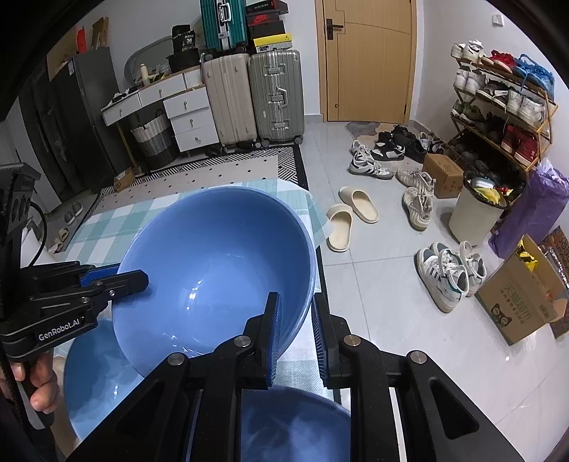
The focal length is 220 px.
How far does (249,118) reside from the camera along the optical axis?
1476 millimetres

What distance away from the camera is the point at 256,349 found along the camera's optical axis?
2.92 inches

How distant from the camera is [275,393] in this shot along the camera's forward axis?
14.2 centimetres

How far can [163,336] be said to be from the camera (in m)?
0.16

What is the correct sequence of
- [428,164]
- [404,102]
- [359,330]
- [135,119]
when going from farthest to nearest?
[404,102] → [135,119] → [428,164] → [359,330]

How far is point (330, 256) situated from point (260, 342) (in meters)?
0.88

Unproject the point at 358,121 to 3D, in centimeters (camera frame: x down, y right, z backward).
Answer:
(-134.3, 68.9, -201.4)

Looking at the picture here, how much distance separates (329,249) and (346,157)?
0.87 metres

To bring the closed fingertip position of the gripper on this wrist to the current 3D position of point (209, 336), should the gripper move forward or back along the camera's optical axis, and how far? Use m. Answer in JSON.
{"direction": "forward", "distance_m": 0.057}

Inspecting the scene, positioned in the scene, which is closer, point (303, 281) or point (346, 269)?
point (303, 281)

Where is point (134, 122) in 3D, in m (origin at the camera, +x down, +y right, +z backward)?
(-1.203, -1.566, -1.430)

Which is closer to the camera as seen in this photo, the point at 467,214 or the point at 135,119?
the point at 467,214

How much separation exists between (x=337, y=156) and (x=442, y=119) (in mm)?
1268

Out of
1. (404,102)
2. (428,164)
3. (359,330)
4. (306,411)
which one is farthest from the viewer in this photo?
(404,102)

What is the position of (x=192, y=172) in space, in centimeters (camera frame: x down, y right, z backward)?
(-58.9, -81.6, -154.1)

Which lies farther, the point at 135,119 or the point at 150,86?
the point at 135,119

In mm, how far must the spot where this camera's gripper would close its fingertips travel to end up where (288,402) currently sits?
92

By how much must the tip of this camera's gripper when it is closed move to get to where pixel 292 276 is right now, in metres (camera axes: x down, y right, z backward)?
(-0.011, -0.003, -0.049)

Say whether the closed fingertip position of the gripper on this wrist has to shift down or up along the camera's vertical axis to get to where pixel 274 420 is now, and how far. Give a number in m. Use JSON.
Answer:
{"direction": "down", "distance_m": 0.130}

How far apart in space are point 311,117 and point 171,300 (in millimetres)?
2311

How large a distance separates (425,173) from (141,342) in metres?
1.41

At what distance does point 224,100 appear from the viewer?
132.2 centimetres

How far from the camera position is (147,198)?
1.39 meters

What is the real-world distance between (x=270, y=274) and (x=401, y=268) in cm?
82.4

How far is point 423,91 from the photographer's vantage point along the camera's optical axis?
5.414ft

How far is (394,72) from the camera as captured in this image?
5.140 ft

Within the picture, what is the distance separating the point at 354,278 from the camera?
0.86 m
